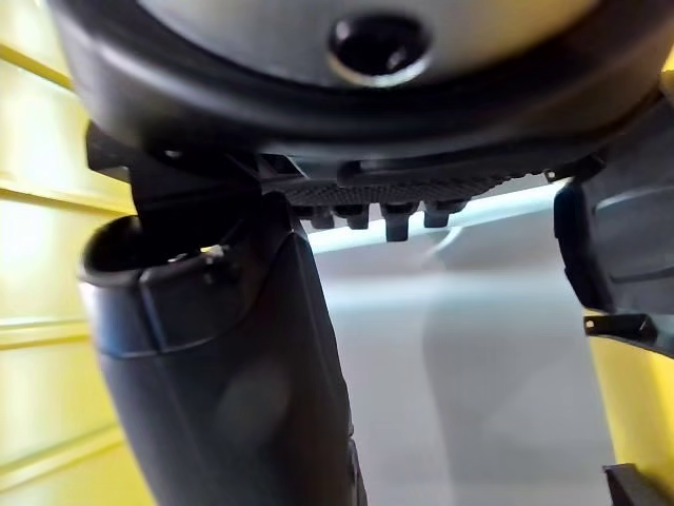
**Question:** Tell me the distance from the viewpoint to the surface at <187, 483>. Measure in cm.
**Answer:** 6.2 cm, roughly.

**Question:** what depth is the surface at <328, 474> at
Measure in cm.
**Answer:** It's 7.6 cm away.

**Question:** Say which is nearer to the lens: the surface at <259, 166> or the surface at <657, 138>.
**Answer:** The surface at <259, 166> is nearer the lens.

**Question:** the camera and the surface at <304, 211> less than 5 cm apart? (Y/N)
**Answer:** N

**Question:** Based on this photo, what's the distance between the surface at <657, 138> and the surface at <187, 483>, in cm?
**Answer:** About 17.6 cm apart.

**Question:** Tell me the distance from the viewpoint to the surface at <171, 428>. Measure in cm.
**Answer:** It's 6.0 cm away.

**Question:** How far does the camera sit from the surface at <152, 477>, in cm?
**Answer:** The camera is 6.4 cm from the surface at <152, 477>.

